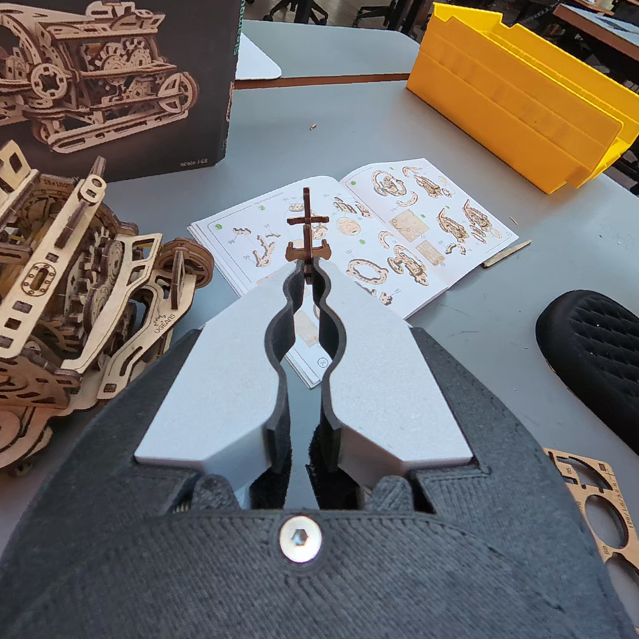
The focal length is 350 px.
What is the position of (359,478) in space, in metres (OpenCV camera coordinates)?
(0.008, 0.032, 0.076)

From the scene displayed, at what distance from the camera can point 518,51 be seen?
54.7 centimetres

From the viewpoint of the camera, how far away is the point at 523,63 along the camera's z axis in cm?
39.7

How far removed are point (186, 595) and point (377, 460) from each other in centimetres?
3.6

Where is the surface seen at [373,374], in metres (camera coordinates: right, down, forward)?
(0.012, 0.012, 0.083)

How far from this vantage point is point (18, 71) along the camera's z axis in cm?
15.9

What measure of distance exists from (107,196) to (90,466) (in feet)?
0.74

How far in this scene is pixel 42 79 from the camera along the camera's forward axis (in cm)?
16.8

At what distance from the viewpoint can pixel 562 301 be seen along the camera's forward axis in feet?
1.02

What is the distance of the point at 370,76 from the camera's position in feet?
1.65

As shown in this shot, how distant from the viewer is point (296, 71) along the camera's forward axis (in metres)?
0.43

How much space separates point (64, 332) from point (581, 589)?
147 millimetres

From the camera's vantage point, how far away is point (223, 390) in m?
0.08

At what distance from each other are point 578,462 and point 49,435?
0.29 metres

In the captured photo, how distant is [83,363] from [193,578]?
0.325 feet

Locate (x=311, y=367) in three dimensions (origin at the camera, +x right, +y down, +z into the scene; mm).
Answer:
(-5, 27, 210)

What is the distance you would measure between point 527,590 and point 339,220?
9.85 inches

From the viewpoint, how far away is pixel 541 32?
448.3 centimetres
